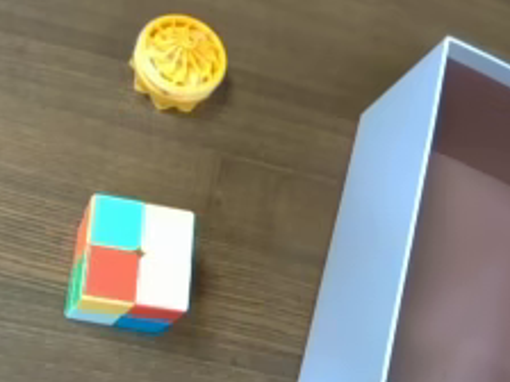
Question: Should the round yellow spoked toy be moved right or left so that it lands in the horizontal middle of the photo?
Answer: Right.

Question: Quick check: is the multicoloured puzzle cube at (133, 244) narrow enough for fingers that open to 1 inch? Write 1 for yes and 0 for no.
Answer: 0

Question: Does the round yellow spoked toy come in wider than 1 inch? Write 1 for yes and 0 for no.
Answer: 1

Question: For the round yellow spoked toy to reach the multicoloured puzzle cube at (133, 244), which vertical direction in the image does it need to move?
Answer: Down.

